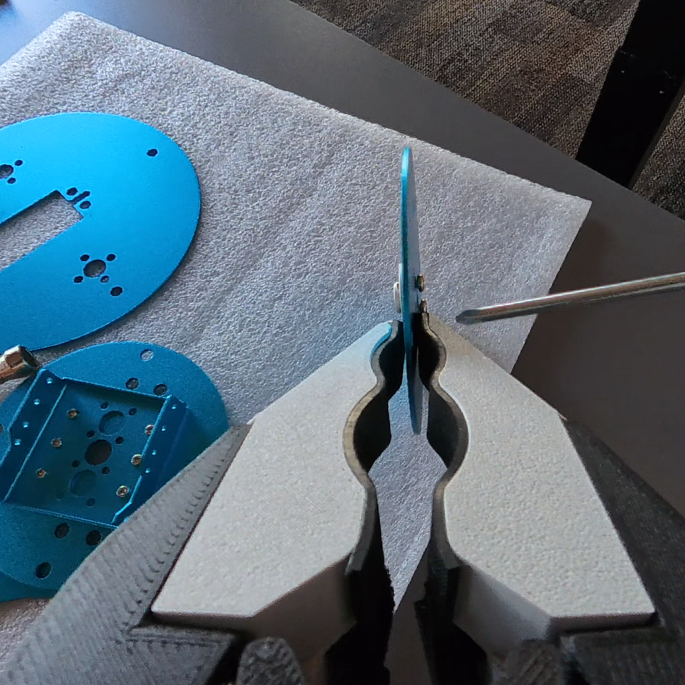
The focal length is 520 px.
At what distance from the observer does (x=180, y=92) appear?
26.4cm

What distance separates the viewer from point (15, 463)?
0.175 meters

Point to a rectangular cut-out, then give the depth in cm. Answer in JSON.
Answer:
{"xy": [43, 231], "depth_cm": 23.1}

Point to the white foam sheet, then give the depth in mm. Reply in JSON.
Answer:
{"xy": [264, 168], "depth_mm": 236}

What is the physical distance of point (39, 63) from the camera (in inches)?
11.02

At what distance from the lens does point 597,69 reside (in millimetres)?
1270

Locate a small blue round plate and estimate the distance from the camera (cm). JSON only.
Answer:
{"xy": [409, 235], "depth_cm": 11.9}

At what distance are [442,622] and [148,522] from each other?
0.102 metres

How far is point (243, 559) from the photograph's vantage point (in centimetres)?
7.2

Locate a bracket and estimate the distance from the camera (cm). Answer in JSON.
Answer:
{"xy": [90, 456], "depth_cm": 17.8}

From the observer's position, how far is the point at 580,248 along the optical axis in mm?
202

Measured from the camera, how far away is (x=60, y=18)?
30.3 cm

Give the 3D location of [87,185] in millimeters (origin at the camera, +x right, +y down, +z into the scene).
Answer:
(-103, -64, 239)

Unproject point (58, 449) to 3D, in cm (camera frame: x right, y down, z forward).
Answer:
(-8.8, 3.5, 17.9)

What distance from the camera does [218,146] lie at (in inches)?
9.63
